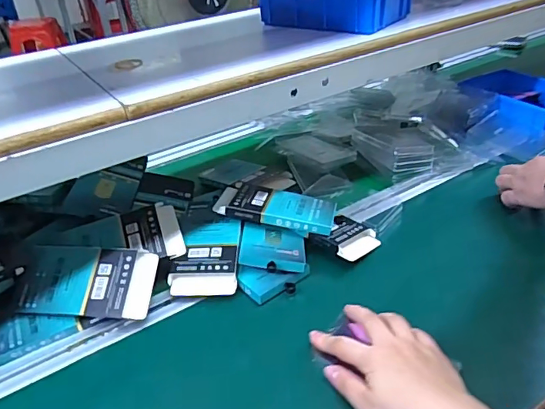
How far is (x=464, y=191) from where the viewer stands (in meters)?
0.718

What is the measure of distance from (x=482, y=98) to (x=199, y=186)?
0.531m

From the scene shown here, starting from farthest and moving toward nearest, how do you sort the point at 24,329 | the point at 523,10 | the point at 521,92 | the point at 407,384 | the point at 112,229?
the point at 521,92 → the point at 523,10 → the point at 112,229 → the point at 24,329 → the point at 407,384

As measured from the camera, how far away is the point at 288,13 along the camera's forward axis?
66.4 cm

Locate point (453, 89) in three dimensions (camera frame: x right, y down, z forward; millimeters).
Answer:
(345, -219, 908)

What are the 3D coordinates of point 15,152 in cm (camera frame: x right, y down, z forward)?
(-22.5, -4.5, 41.4)

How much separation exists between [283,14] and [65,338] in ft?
1.645

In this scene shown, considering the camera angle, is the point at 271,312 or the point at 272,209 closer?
the point at 271,312

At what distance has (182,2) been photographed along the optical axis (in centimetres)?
119.4

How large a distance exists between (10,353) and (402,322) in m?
0.400

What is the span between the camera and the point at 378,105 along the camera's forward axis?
0.876 metres

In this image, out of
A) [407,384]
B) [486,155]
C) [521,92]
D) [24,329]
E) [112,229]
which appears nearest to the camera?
[407,384]

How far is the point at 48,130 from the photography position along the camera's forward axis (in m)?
0.425

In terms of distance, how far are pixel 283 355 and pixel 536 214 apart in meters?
0.433

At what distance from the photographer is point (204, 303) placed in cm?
54.9

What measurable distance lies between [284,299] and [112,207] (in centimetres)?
25.8

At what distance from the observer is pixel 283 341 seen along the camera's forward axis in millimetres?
497

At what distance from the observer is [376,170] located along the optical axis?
0.742m

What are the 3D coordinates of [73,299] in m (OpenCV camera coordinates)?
(-0.217, 0.103, 0.521)

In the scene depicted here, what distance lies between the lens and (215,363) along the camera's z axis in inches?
18.89

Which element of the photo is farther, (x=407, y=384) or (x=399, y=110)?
(x=399, y=110)

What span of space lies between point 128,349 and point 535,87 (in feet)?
2.747

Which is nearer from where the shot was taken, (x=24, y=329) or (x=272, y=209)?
(x=24, y=329)
